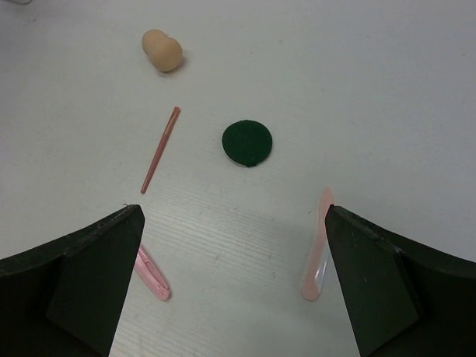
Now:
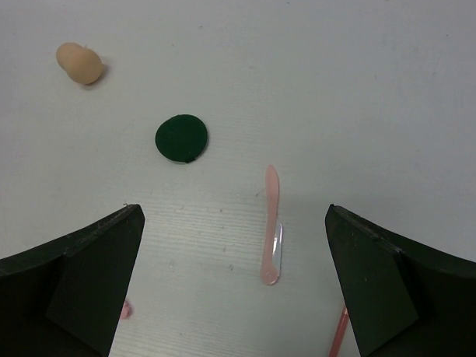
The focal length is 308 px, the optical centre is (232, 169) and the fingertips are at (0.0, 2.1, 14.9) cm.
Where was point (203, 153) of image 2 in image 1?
[265, 161]
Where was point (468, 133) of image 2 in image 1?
out of view
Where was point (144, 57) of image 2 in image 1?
[222, 58]
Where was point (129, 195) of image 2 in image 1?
[186, 185]
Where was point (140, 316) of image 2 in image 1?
[179, 302]
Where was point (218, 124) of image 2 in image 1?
[283, 137]
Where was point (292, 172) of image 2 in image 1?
[346, 197]
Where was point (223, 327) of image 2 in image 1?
[257, 331]
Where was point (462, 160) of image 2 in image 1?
out of view
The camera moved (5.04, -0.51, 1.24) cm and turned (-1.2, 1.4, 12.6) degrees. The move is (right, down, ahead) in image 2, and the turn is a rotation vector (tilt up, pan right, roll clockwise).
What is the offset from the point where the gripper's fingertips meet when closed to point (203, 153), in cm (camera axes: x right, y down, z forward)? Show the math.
Match in image 1: (265, 161)
Lens distortion: small
With the camera's turn undone = (265, 161) rotated by (1.2, -1.4, -12.6) degrees = (254, 148)
Disparity in x = 254 − 203 = 51 px
Pixels from centre = 254 − 232 = 22 px
Depth = (focal length × move right − pixels from centre × move ahead) ÷ disparity = (308 × 5.04 − 22 × 1.24) ÷ 51 = (1552.32 − 27.28) ÷ 51 = 1525.04 ÷ 51 = 29.9 cm
Right of the camera = (x − centre x) × depth ÷ focal length = (203 − 232) × 29.9 ÷ 308 = -2.8 cm
Down from the camera = (y − centre y) × depth ÷ focal length = (153 − 169) × 29.9 ÷ 308 = -1.6 cm
Offset = (right, down, depth) − fingertips = (-2.8, -1.6, 29.9) − (0.0, 2.1, 14.9) = (-2.8, -3.7, 15.0) cm
Between the fingers? no
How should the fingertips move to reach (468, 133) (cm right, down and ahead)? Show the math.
Match in image 1: out of view, so can't triangulate
Depth by eye ≈ 27.7 cm
Right of the camera ≈ 21.6 cm
Down from the camera ≈ -3.3 cm
Offset = (right, down, depth) − fingertips = (21.6, -3.3, 27.7) − (0.0, 2.1, 14.9) = (21.6, -5.4, 12.8) cm
Between the fingers? no
